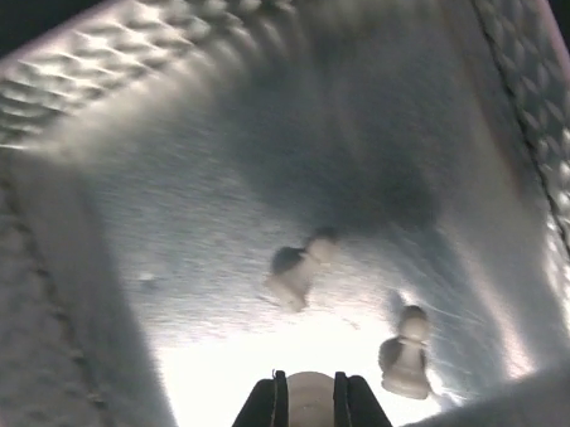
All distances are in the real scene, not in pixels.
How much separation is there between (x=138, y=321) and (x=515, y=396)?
0.130 metres

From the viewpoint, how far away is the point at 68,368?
17.1 centimetres

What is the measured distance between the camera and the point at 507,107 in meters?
0.150

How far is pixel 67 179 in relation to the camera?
176mm

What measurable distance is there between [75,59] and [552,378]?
0.570 feet

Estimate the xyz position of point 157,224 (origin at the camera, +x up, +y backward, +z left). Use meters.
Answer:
(-0.004, -0.172, 0.044)

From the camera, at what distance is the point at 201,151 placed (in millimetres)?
167

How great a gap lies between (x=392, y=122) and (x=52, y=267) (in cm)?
13.0

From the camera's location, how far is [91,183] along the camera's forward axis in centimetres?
17.4

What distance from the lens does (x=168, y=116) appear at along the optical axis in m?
0.168

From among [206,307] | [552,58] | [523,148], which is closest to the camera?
[552,58]

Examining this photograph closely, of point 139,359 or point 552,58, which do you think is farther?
point 139,359

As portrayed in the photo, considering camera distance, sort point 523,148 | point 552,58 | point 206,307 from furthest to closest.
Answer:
point 206,307, point 523,148, point 552,58

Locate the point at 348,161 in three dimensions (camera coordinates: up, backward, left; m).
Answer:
(0.017, -0.159, -0.021)

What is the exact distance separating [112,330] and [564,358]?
15.3cm

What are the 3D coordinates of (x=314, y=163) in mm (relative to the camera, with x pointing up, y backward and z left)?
(16, -161, -10)

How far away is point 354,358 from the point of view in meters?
0.163

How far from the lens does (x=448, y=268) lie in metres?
0.156

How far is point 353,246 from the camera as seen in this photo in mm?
161

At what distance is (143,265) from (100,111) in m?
0.055

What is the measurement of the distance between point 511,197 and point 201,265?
10.3 cm

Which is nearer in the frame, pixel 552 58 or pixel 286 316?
pixel 552 58

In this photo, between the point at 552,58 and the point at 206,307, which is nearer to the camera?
the point at 552,58
